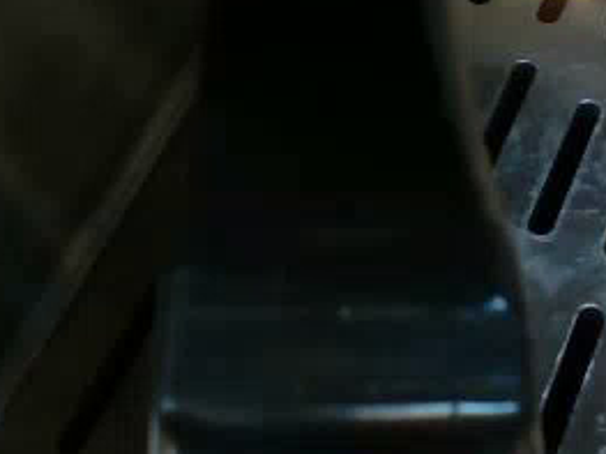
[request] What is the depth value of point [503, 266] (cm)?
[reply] 9.8
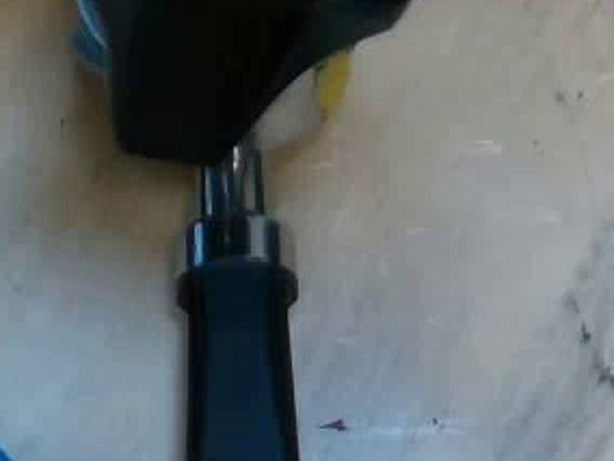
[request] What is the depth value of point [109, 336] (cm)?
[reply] 29.0
